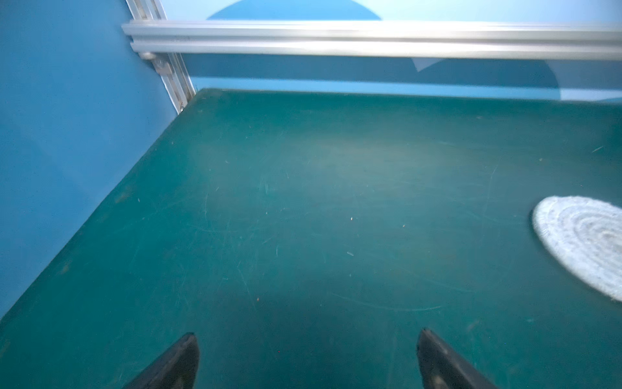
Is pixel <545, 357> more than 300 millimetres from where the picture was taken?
No

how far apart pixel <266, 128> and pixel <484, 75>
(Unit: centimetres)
34 centimetres

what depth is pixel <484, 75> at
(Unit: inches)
13 inches

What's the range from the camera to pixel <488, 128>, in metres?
0.29 metres

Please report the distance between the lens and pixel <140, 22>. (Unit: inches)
12 inches

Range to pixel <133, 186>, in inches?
9 inches

